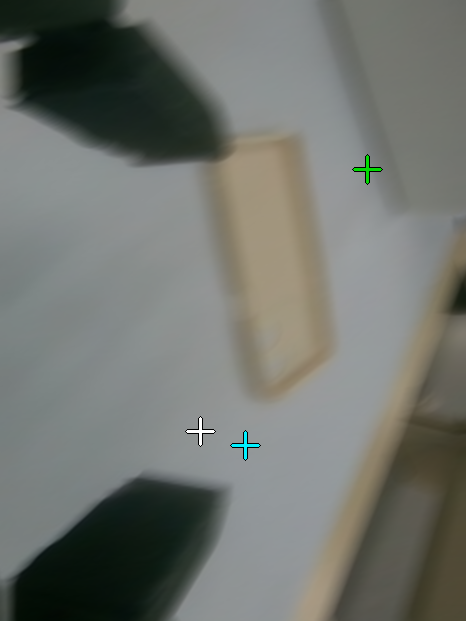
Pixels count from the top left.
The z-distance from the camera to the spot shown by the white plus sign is twenty-five centimetres.
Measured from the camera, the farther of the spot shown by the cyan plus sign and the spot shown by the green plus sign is the spot shown by the green plus sign.
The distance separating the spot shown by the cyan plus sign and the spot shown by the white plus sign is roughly four centimetres.
